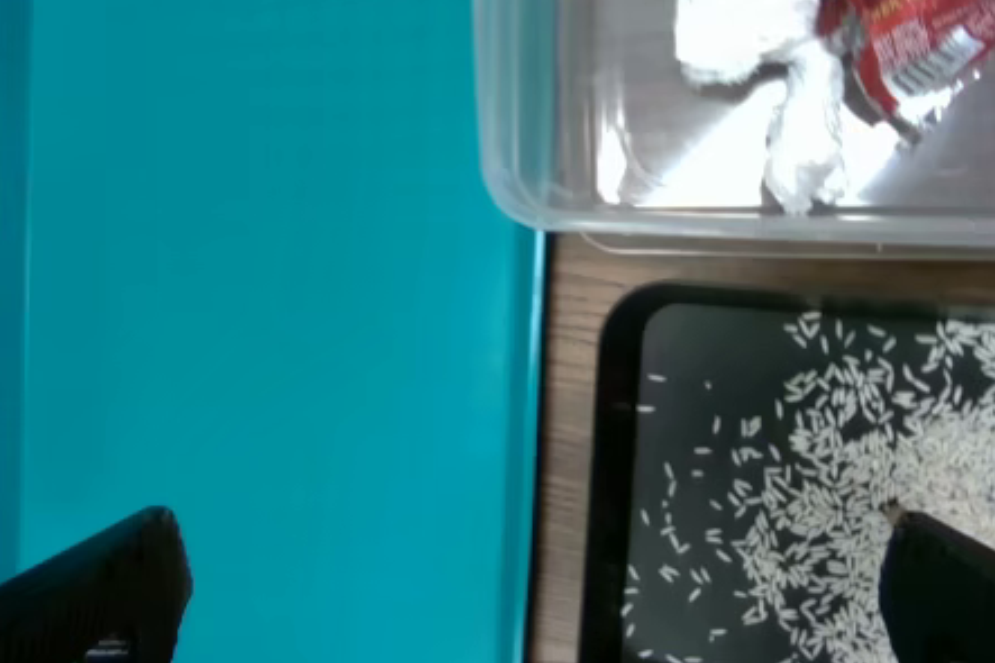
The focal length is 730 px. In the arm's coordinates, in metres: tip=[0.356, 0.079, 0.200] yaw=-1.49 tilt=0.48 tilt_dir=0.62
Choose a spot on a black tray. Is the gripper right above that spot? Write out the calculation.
Black tray: pixel (699, 333)
Spot straight below the gripper: (666, 360)
Gap right in the image ≈ 0.013 m
Gap up in the image ≈ 0.011 m
Image right, in the arm's axes = (cos(yaw), sin(yaw)) = (cos(-1.49), sin(-1.49)) = (0.081, -0.997)
Image up, in the arm's axes = (-sin(yaw), cos(yaw)) = (0.997, 0.081)
Move = gap right * image right + gap up * image up = 0.013 * (0.081, -0.997) + 0.011 * (0.997, 0.081) = (0.012, -0.012) m
Goal = tip + move = (0.356, 0.079) + (0.012, -0.012) = (0.368, 0.067) m
Distance to move = sqrt(0.012^2 + (-0.012)^2) = 0.017 m
Lined up (within 0.02 m)? 0.017 < 0.02, so yes
